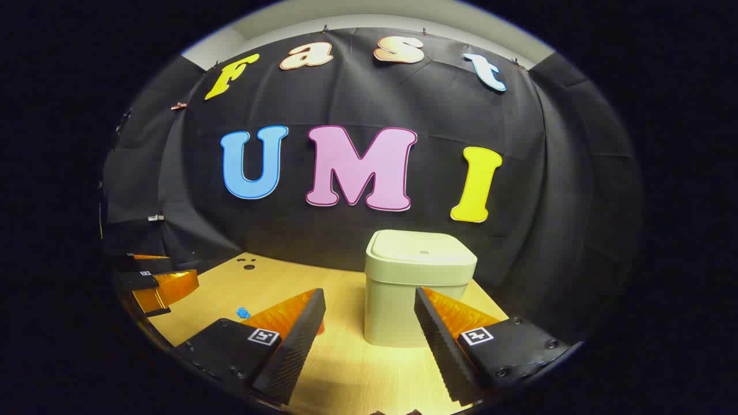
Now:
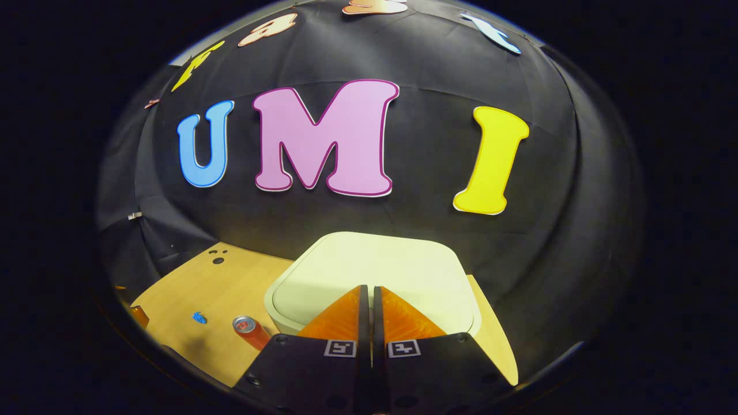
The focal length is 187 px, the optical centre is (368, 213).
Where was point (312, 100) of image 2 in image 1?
[357, 139]
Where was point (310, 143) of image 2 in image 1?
[355, 172]
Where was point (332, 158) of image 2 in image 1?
[371, 184]
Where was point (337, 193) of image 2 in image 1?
[371, 208]
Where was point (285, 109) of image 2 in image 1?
[337, 144]
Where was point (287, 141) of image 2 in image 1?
[337, 168]
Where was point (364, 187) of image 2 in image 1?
[391, 204]
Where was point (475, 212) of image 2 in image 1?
[466, 221]
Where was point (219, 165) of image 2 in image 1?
[270, 181]
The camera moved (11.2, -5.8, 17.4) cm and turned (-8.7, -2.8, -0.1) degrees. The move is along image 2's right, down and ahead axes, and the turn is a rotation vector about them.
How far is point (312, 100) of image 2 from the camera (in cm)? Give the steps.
Match in image 1: (357, 139)
Lens distortion: too large to triangulate
Depth by eye ≈ 31.4 cm
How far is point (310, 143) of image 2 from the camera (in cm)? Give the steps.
Match in image 1: (355, 172)
Lens distortion: too large to triangulate
Depth by eye ≈ 36.4 cm
